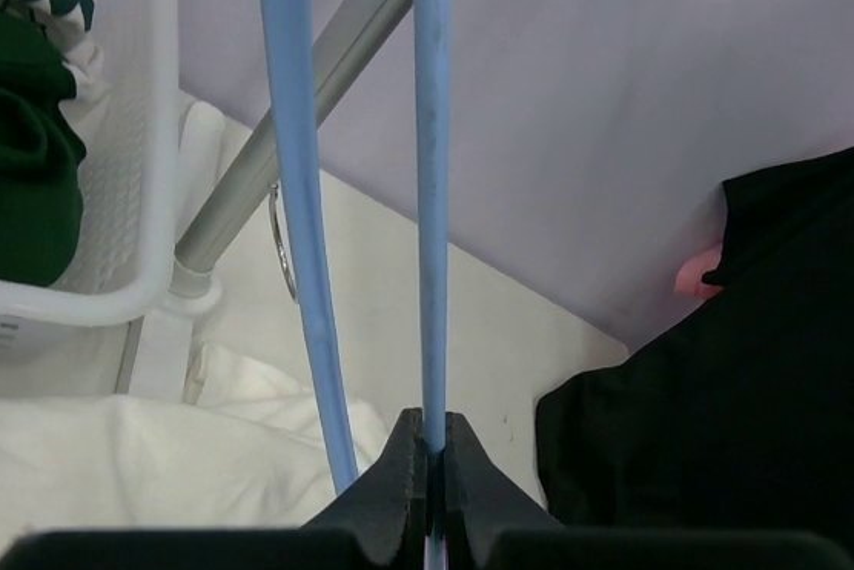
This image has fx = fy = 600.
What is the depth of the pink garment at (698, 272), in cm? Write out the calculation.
Real size ≈ 4.8 cm
Endpoints: (698, 254), (698, 297)
Size in the image = 297 − 254 = 43 px
Distance = focal length × real size / size in the image = 600 × 4.8 / 43 = 67.0 cm
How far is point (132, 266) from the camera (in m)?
0.27
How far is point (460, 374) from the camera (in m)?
0.53
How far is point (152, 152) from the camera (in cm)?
30.6
